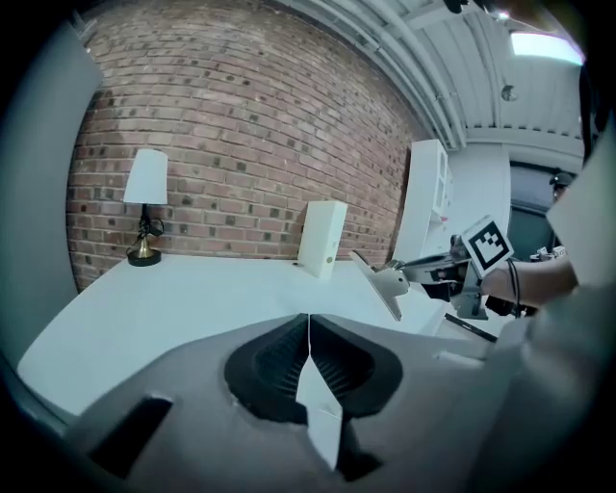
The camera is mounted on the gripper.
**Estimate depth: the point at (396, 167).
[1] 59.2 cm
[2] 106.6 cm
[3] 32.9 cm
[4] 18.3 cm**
[2] 106.6 cm

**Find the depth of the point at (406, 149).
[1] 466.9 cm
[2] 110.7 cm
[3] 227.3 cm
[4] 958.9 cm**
[2] 110.7 cm

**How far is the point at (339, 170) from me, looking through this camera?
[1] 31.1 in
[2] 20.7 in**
[1] 31.1 in

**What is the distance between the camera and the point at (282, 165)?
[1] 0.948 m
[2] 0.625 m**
[2] 0.625 m

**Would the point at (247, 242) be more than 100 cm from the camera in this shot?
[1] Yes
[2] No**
[2] No

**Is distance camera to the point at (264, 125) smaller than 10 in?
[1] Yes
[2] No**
[2] No

